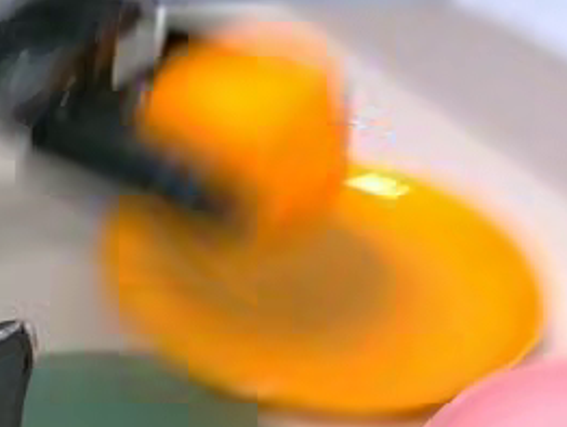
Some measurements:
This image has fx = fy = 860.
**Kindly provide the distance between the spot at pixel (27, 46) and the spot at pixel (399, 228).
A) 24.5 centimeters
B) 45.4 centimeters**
A)

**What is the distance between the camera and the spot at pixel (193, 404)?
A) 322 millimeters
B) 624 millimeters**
A)

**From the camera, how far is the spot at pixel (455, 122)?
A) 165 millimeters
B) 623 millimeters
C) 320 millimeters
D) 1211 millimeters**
B)

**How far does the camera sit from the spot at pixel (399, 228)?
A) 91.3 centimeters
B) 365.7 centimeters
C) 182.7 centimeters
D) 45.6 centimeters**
D)

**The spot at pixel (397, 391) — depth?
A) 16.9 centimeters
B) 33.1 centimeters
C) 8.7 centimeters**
B)

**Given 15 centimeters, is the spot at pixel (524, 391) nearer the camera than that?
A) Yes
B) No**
B)

